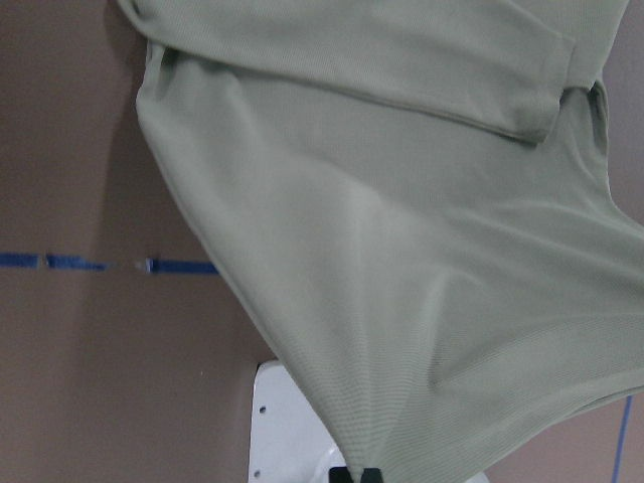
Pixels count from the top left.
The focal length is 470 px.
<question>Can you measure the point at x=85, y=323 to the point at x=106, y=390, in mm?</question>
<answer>59 millimetres</answer>
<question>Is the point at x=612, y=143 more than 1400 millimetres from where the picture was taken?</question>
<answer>no</answer>
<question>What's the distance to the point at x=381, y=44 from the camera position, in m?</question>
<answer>0.419 metres</answer>
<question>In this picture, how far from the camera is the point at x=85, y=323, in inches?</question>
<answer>14.4 inches</answer>
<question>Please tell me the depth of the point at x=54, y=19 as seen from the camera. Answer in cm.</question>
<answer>33.0 centimetres</answer>
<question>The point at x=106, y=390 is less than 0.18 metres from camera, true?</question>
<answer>no</answer>
